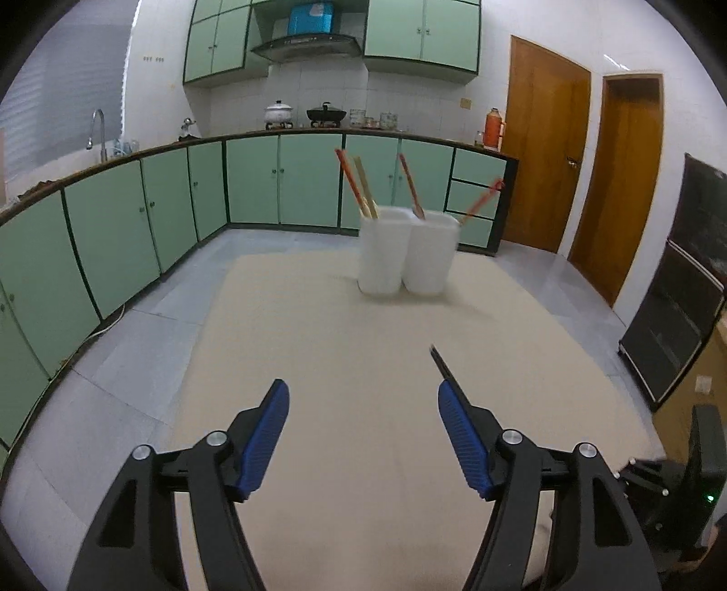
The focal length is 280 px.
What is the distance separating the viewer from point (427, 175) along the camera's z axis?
164.1cm

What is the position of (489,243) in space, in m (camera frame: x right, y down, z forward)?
(0.922, -0.483, 1.844)

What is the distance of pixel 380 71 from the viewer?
1597 millimetres

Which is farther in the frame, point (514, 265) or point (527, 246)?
point (527, 246)

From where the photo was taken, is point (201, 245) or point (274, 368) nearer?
point (274, 368)

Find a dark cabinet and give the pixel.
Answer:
(682, 328)

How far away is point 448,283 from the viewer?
1.550 feet

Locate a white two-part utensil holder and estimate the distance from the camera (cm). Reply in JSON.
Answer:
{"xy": [401, 255], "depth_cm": 39.0}

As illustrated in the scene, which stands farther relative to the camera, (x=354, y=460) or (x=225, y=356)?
(x=225, y=356)

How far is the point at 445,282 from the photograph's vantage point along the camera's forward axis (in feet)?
1.44

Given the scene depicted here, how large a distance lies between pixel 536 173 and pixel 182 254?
9.325ft

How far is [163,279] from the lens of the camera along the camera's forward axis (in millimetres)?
1336

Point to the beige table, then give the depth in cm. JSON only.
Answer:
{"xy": [346, 346], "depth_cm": 32.8}

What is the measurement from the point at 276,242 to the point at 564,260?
258.5cm

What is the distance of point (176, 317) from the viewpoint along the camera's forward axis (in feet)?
3.55

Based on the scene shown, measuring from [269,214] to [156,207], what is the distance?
0.91m

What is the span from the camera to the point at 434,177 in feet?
5.39

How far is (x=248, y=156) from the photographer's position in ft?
5.49

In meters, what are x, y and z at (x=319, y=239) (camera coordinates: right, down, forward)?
(-0.306, -0.492, 1.892)

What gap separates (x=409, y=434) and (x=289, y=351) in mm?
161
